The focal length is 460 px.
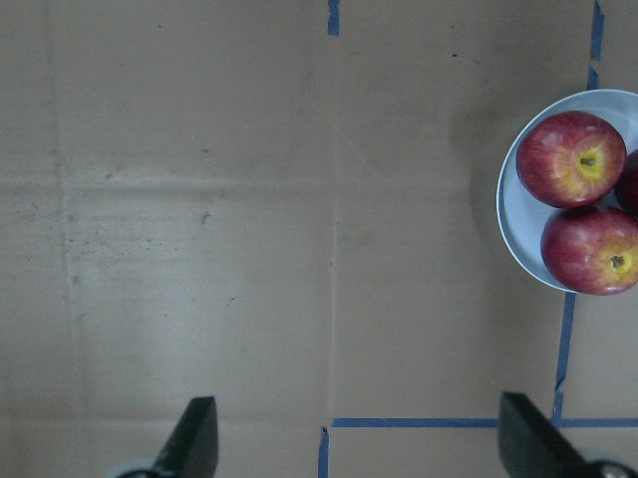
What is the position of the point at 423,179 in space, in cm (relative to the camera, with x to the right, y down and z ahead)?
(9.5, -5.6, 42.7)

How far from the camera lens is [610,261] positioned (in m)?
0.373

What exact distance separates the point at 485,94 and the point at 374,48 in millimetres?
108

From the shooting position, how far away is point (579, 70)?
41.3cm

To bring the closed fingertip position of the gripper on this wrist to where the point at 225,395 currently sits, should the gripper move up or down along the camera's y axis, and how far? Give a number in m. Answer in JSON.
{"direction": "down", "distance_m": 0.097}

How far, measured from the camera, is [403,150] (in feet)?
1.386

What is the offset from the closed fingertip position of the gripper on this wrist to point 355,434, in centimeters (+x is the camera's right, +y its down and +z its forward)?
(2.4, 14.1, 31.2)

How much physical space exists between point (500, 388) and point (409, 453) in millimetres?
115

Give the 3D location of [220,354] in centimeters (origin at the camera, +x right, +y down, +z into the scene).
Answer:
(-9.7, 11.1, 45.3)

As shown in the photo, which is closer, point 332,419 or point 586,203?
point 586,203

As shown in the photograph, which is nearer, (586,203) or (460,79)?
(586,203)

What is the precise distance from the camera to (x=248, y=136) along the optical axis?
41.7 centimetres

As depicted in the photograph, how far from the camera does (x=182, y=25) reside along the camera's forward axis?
39.9cm

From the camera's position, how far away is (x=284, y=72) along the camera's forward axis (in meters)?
0.408

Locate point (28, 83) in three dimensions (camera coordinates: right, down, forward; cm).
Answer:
(-25.7, -13.9, 40.5)

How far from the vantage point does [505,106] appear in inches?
16.42

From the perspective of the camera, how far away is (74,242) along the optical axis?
1.413 ft

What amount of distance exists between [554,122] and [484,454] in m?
0.336

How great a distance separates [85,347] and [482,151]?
421mm

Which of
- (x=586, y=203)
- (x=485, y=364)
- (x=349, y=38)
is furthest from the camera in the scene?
(x=485, y=364)

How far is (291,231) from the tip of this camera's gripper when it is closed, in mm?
284

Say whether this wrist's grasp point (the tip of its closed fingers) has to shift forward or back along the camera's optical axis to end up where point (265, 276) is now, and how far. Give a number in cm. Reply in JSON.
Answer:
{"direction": "forward", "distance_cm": 28.0}

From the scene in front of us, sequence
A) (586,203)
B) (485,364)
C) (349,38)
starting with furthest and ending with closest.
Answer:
(485,364) > (349,38) > (586,203)

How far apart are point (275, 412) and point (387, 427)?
0.115 metres

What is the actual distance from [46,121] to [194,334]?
23.5cm

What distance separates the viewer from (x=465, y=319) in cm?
45.2

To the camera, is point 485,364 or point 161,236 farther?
point 485,364
